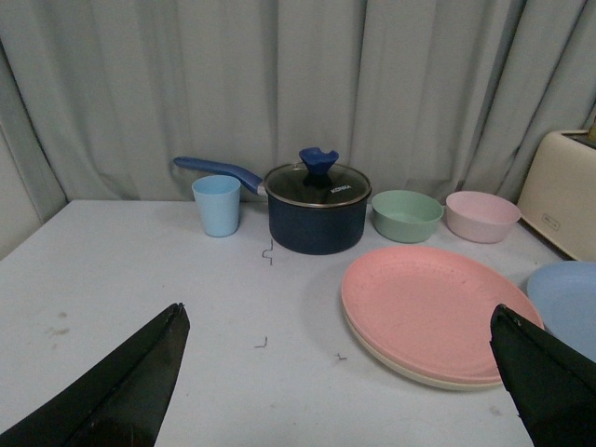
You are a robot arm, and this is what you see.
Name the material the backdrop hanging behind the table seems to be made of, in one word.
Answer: Fabric
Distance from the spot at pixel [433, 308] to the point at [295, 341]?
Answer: 179 mm.
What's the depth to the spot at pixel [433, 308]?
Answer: 463 mm.
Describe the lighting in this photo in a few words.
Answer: Soft and fairly even
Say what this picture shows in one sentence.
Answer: A white table holds a dark blue lidded pot, a blue cup, small green and pink bowls, pink and blue plates and a cream-coloured appliance, with dark gripper fingers in the foreground and grey curtains behind.
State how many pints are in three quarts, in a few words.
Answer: Six pints
